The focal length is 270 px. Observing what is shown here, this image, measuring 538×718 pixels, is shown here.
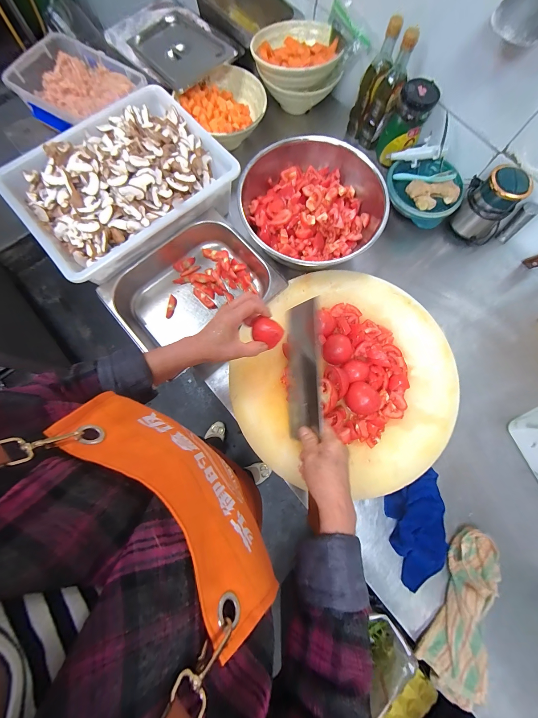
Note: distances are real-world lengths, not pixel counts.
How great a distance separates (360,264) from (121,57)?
90.5 centimetres

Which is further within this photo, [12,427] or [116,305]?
[116,305]

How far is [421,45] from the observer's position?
22.68 inches

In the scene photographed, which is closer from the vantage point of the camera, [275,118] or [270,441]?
[270,441]

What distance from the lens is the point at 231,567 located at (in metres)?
0.220

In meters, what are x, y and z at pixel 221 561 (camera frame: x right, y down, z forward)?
(-0.039, 0.164, 0.217)

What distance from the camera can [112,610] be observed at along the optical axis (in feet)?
0.503

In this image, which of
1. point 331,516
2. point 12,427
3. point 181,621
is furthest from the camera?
point 331,516

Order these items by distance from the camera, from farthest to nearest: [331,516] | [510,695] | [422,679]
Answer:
1. [422,679]
2. [510,695]
3. [331,516]

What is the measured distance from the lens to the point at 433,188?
0.617 meters

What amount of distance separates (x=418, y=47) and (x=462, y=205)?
0.345 metres

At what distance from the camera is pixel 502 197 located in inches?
22.49

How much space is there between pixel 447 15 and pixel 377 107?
7.00 inches

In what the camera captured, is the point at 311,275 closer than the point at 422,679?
Yes

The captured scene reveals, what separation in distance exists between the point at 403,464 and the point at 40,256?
1.901 metres

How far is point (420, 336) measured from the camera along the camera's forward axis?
545 millimetres

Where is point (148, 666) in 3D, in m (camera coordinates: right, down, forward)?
(-0.067, 0.170, 0.148)

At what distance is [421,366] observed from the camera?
0.531 metres

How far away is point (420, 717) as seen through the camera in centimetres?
63.0

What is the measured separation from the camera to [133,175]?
533 millimetres

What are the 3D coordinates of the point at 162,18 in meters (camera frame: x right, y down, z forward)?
(-0.308, -0.980, 0.769)

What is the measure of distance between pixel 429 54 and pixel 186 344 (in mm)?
809

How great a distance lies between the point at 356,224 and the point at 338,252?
7.8cm
